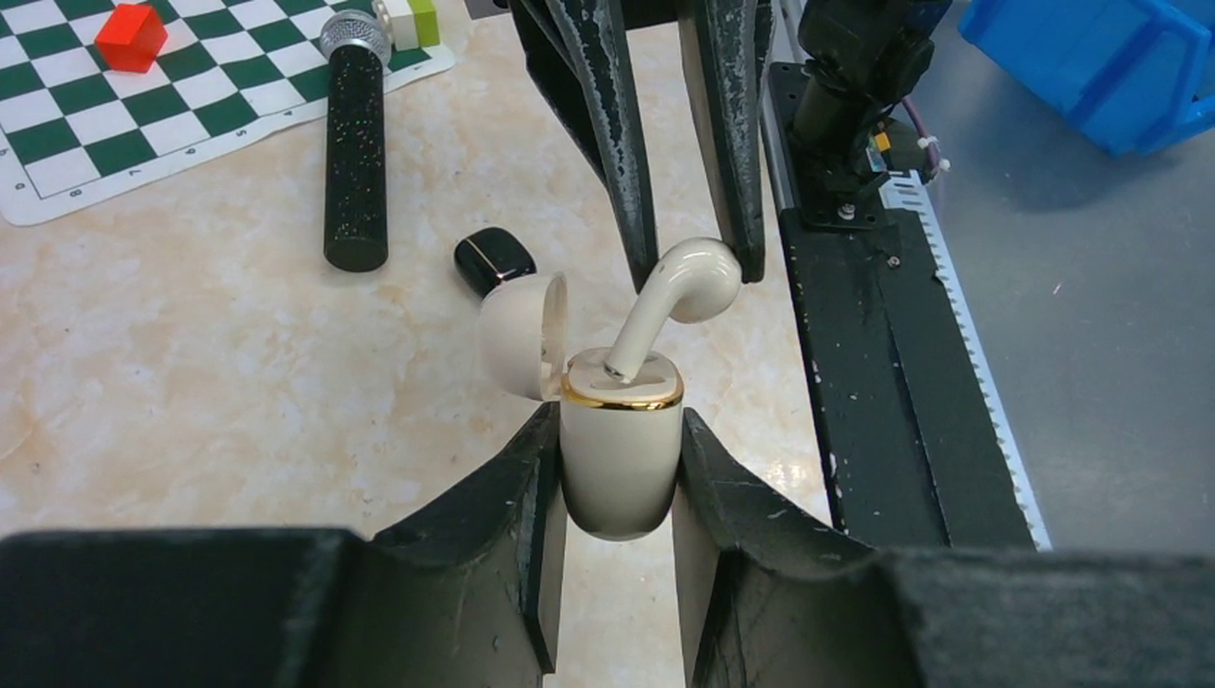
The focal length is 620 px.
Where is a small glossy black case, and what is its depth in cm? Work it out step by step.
Pixel: (493, 258)
Opposite edges: (461, 273), (521, 245)
Size in pixels = sqrt((521 - 461)**2 + (273 - 245)**2) = 66 px
Physical size ~ 4.3 cm
Depth = focal length * physical size / size in pixels = 620 * 4.3 / 66 = 40.4 cm
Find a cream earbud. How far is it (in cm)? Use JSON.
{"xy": [695, 271], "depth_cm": 10.9}
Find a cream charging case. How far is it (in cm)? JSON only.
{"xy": [616, 466], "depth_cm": 10.5}
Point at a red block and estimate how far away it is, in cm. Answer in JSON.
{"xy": [132, 35], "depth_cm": 47.0}
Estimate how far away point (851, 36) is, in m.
0.414
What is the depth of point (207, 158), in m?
0.446
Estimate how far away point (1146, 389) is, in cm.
43.6
